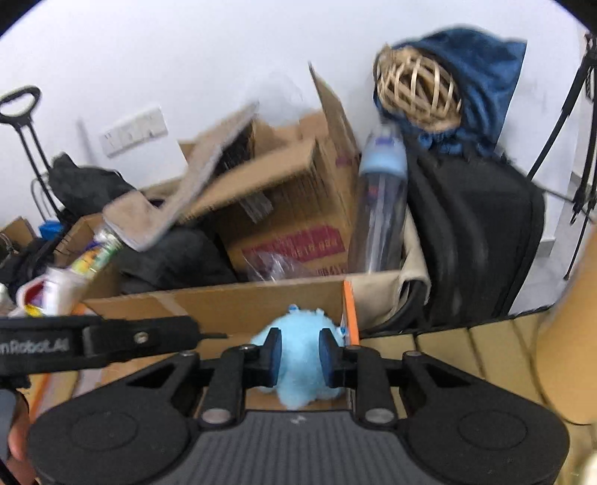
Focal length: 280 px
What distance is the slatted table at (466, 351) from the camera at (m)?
It's 0.223 m away.
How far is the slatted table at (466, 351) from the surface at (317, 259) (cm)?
About 23.0 cm apart.
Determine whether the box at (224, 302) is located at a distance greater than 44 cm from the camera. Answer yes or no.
No
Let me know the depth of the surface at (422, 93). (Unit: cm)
About 43.3 cm from the camera.
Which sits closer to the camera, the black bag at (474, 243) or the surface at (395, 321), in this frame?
Pretty sure it's the black bag at (474, 243).
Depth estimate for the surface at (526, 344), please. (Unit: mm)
205 mm.
